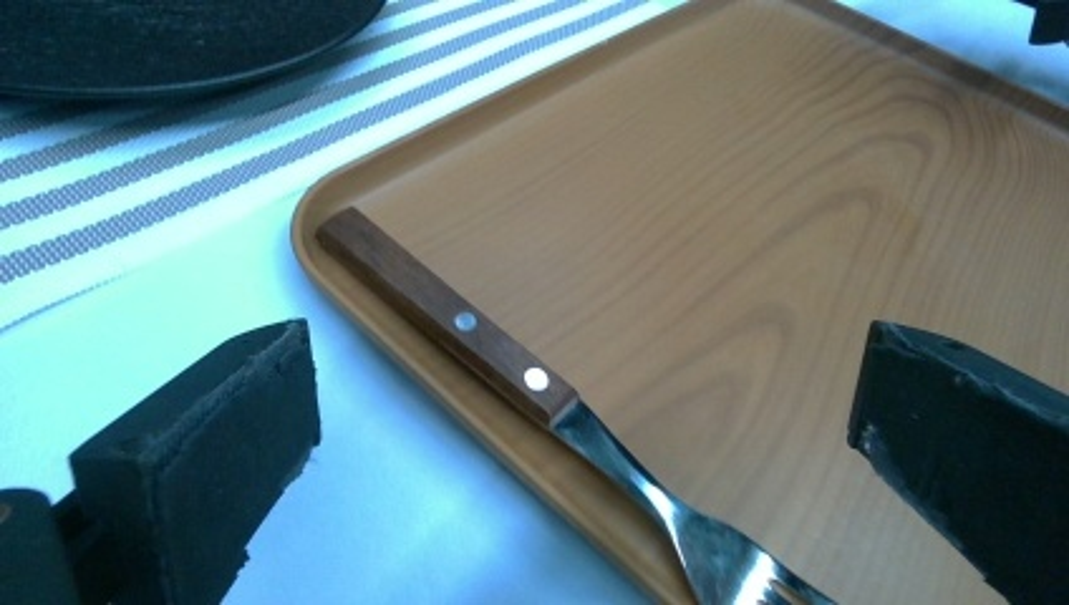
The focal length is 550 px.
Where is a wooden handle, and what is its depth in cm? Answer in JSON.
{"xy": [354, 240], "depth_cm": 17.6}
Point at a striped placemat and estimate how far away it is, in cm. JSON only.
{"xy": [132, 175], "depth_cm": 19.2}
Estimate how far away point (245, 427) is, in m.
0.066
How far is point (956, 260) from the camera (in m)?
0.230
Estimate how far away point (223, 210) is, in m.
0.189
